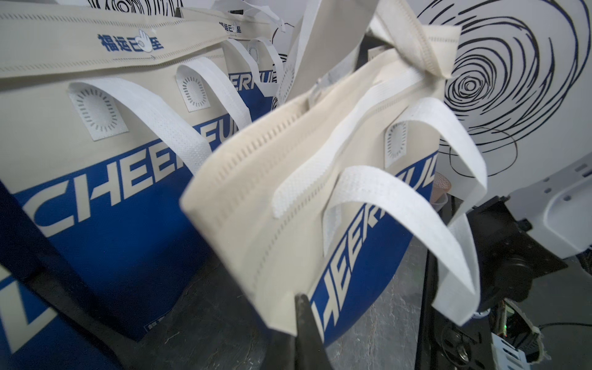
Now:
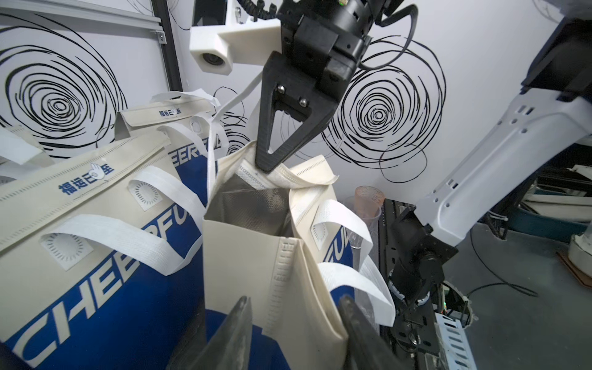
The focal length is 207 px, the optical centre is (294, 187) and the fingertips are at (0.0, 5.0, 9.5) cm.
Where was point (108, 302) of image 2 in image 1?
[135, 197]
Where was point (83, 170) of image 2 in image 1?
[129, 31]
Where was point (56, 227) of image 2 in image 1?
[88, 80]
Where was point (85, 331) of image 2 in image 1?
[107, 219]
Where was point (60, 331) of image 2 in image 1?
[80, 207]
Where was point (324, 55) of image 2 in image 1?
out of view
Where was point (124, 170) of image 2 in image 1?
[175, 53]
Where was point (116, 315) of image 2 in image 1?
[141, 214]
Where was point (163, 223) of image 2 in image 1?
[206, 134]
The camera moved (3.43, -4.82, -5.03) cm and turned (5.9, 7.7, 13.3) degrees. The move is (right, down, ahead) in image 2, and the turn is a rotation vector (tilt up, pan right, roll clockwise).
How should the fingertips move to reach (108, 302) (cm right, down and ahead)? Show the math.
Match in image 1: (135, 197)
Lens distortion: small, but non-square pixels can throw off triangulation
Depth by eye ≈ 19.1 cm
Right of the camera ≈ -17.2 cm
Down from the camera ≈ 10.0 cm
From the fingertips = (right, down, depth) - fingertips = (-17.2, 10.0, 19.1) - (0.0, 5.0, 9.5) = (-17.2, 5.0, 9.6) cm
Is that point where the fingertips would close? no
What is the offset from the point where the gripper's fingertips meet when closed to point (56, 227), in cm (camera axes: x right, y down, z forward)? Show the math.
Match in image 1: (88, 80)
Lens distortion: small, but non-square pixels can throw off triangulation
Depth by eye ≈ 16.6 cm
Right of the camera ≈ -19.2 cm
Down from the camera ≈ 3.0 cm
From the fingertips = (right, down, depth) - fingertips = (-19.2, 3.0, 16.6) - (0.0, 5.0, 9.5) = (-19.2, -2.0, 7.1) cm
Is that point where the fingertips would close? no
